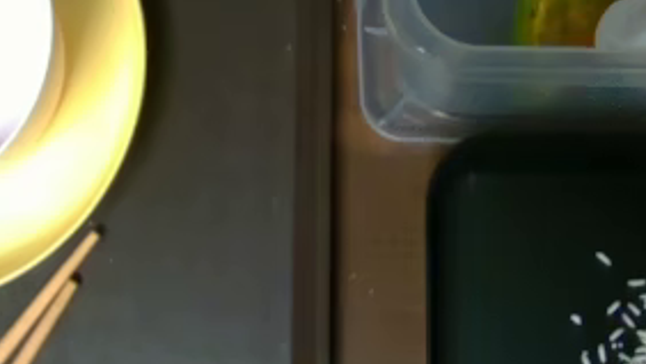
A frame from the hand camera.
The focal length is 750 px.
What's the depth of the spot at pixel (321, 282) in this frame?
Around 28.8 centimeters.
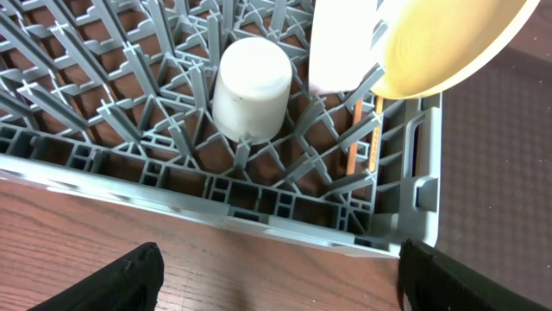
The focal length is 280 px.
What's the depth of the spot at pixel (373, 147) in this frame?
Around 31.4 centimeters.
